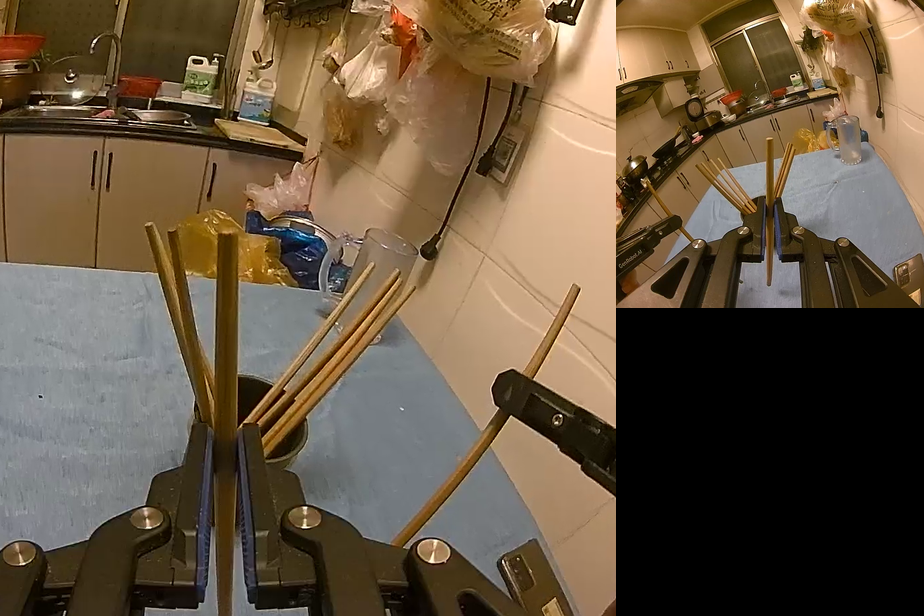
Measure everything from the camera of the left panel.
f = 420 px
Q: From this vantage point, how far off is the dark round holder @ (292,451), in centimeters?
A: approximately 27.3 cm
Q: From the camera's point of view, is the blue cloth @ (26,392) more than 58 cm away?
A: no
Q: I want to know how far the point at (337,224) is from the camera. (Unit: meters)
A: approximately 1.203 m
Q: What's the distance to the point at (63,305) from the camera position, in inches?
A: approximately 17.4 in
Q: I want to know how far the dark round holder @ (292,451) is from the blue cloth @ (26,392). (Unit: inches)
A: approximately 10.2 in
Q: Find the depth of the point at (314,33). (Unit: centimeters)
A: approximately 131.9 cm
